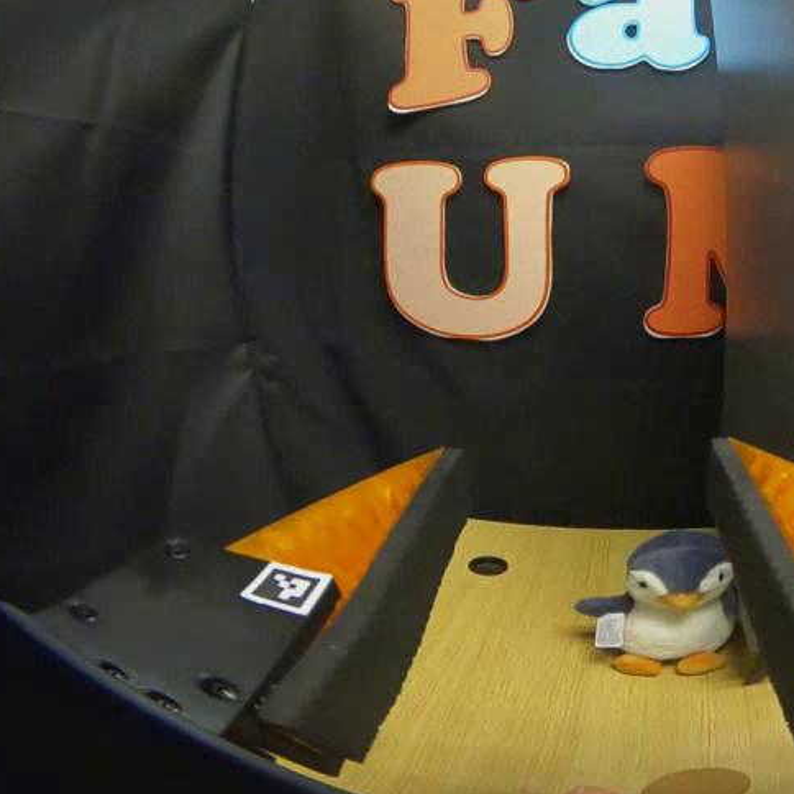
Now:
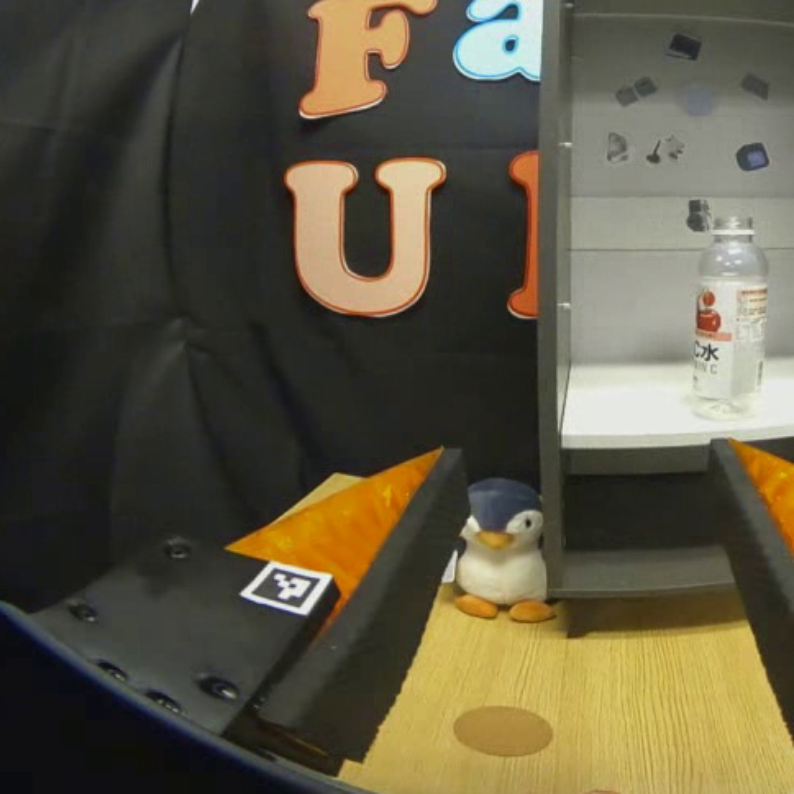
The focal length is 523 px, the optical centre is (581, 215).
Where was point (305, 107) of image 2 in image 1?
[395, 100]
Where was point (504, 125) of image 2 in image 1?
[633, 119]
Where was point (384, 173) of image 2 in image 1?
[495, 174]
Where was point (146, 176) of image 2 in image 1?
[204, 180]
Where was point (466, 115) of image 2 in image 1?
[587, 108]
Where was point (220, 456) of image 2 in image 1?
[293, 495]
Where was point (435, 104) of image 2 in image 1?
[549, 95]
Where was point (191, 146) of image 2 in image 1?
[256, 146]
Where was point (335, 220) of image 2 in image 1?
[434, 229]
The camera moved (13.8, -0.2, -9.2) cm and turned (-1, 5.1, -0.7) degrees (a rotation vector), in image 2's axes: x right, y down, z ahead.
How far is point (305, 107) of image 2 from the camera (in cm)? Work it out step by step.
Same point in image 1: (395, 100)
Lens distortion: too large to triangulate
Depth by eye: about 85.4 cm
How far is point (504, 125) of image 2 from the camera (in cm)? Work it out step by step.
Same point in image 1: (633, 119)
Lens distortion: too large to triangulate
Depth by eye: about 83.3 cm
